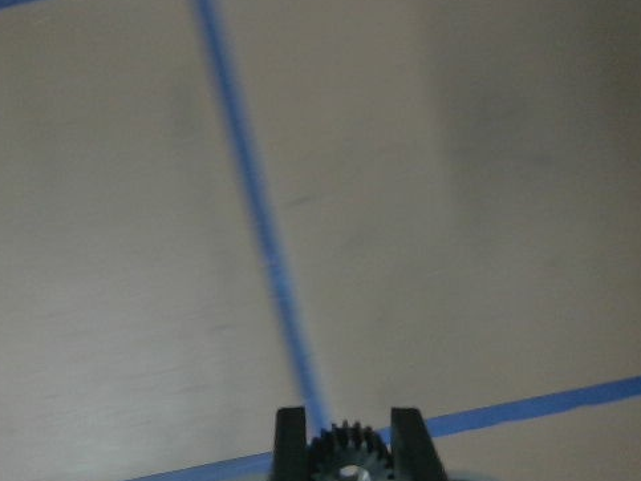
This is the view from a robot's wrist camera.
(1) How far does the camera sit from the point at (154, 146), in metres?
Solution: The camera is 0.279m from the point at (154, 146).
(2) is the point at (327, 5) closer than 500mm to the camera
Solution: Yes.
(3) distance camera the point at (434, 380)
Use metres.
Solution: Looks like 0.296m.
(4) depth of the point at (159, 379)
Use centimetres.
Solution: The camera is 29.5cm from the point at (159, 379).
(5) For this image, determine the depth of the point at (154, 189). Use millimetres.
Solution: Depth: 281mm.
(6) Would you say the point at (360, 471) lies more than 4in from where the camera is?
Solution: Yes.
